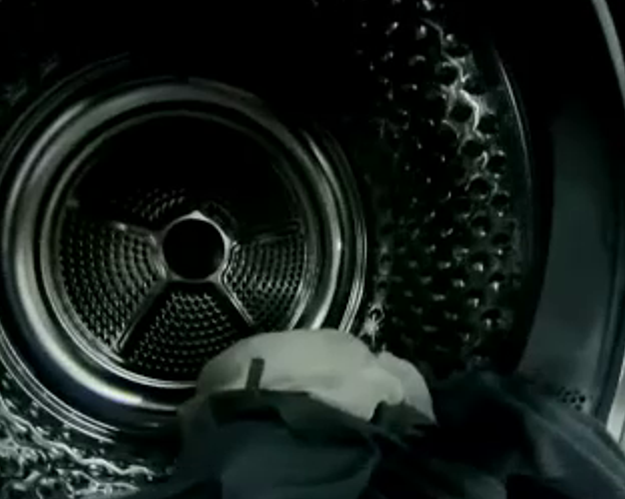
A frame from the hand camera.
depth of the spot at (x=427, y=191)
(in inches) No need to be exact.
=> 17 in
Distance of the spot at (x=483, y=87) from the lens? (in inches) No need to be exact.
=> 12 in
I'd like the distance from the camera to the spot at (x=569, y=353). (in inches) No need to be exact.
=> 7 in
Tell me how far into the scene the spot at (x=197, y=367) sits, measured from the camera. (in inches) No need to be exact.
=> 17 in
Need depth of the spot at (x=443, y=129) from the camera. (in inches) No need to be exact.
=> 15 in
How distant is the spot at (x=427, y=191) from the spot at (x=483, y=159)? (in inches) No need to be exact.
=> 4 in
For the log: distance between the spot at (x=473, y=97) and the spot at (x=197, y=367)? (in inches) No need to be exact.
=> 21 in
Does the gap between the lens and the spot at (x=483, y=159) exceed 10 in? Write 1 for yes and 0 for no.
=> 1
